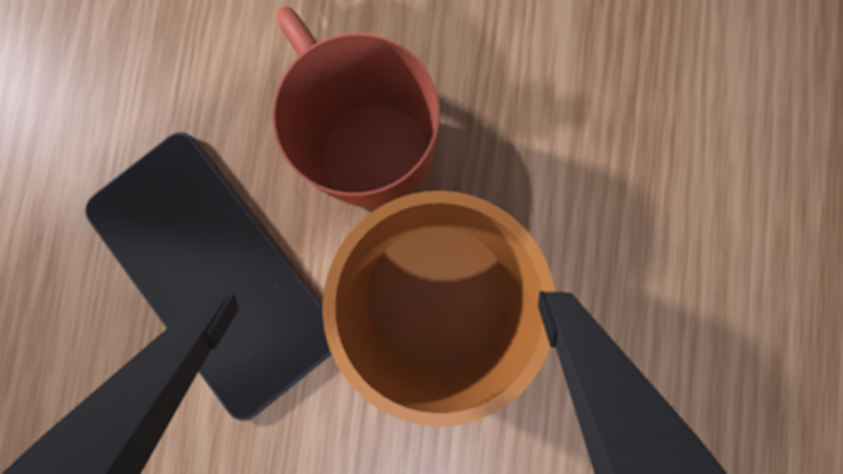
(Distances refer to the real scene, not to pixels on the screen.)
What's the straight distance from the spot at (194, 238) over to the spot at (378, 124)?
approx. 12.5 cm

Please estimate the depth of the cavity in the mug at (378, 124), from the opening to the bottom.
approx. 6.9 cm

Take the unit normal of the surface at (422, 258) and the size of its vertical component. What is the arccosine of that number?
approx. 0°

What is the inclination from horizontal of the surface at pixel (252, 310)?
approx. 0°

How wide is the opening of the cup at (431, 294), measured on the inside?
approx. 8.2 cm

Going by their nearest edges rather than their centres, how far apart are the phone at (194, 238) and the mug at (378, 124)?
approx. 4.5 cm

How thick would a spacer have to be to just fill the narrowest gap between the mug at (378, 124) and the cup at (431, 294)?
approx. 0.7 cm

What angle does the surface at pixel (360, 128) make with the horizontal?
approx. 0°

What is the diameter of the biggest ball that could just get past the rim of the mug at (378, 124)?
approx. 7.0 cm

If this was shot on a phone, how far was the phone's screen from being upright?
approx. 84°

